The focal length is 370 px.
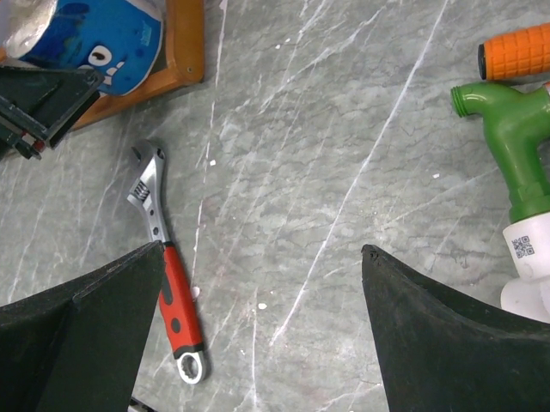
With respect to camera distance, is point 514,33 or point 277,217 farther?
point 277,217

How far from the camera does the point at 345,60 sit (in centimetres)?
29.4

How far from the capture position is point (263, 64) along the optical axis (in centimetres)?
33.8

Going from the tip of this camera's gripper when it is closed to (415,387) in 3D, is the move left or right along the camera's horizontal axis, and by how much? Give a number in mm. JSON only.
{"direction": "right", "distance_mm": 40}

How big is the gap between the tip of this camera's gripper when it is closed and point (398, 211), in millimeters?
147

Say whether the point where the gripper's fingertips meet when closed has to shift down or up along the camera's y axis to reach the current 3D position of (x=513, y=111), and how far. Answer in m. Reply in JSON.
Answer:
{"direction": "up", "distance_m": 0.071}

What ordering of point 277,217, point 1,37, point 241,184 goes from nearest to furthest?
point 277,217 → point 241,184 → point 1,37

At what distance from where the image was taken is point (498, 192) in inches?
9.05

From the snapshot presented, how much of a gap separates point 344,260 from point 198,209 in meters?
0.158

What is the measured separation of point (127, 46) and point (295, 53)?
0.158 m

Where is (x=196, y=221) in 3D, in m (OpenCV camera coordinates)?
(-0.077, 0.016, 0.367)

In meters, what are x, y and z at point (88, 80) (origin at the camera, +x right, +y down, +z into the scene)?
(-0.171, -0.115, 0.339)

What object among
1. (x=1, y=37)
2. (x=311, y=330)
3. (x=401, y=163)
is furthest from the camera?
(x=1, y=37)

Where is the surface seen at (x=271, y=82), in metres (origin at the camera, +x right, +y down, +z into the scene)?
(-0.003, -0.110, 0.332)

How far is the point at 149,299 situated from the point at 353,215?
18.1cm

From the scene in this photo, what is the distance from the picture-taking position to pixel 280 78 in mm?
327

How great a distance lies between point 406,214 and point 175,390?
0.912ft

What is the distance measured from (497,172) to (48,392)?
249 mm

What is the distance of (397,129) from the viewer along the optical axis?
26.7 centimetres

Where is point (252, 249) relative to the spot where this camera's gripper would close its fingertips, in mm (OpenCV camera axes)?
(-14, 20, 179)

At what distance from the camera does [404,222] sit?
260 millimetres

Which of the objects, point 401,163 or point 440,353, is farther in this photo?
point 401,163

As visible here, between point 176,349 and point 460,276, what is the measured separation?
256 mm

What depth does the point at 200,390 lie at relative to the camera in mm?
347

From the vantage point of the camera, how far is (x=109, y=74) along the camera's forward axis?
353mm

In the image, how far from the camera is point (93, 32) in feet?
1.057

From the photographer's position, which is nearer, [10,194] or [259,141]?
[259,141]
